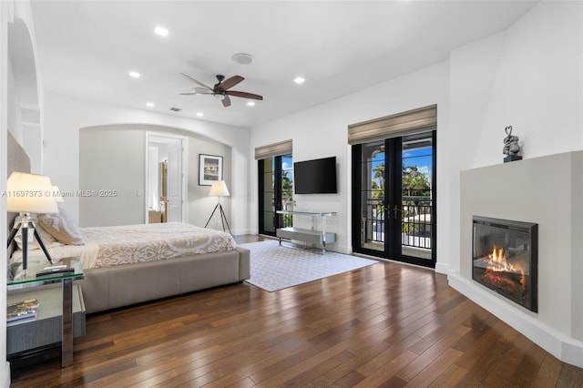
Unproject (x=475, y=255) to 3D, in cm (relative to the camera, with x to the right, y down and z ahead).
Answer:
(197, 66, 313)

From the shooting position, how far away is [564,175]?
208cm

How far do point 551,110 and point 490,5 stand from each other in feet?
3.88

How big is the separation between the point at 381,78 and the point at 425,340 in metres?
3.76

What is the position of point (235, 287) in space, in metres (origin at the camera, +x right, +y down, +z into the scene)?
(-0.67, 1.11, 3.45)

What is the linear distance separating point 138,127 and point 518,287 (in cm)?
678

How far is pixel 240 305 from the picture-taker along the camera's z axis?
2895 millimetres

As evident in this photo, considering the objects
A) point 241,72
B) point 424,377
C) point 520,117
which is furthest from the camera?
point 241,72

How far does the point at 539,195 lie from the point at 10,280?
3706 millimetres

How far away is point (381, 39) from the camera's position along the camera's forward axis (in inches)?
133

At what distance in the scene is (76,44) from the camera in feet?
11.3

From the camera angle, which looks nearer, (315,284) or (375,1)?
(375,1)

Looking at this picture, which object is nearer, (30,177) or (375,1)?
(30,177)

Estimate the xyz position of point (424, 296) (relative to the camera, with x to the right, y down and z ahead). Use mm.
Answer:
(1435, 1102, 3127)

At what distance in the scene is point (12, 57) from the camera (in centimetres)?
286

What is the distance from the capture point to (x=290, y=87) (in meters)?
4.92

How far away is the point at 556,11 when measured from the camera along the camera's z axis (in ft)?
8.38

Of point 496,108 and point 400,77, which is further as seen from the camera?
point 400,77

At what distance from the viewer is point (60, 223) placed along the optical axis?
2660 mm

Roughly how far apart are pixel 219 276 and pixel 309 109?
13.2 feet

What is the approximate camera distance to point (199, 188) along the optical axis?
718 cm

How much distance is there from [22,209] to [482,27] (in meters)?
4.45

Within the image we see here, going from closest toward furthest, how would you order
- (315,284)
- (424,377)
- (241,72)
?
(424,377) → (315,284) → (241,72)
